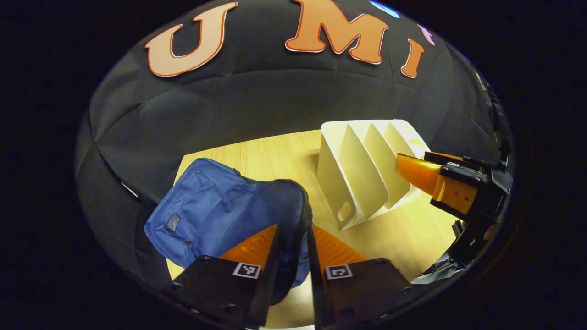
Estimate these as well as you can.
What depth would a depth sensor at the camera report for the spot at pixel (389, 240)? In cm, please. No need to be exact. 31
Hey, which is nearer the camera, the spot at pixel (325, 114) or the spot at pixel (231, 220)? spot at pixel (231, 220)
Say the depth of the spot at pixel (223, 84). In cm, please. No need to be exact. 35
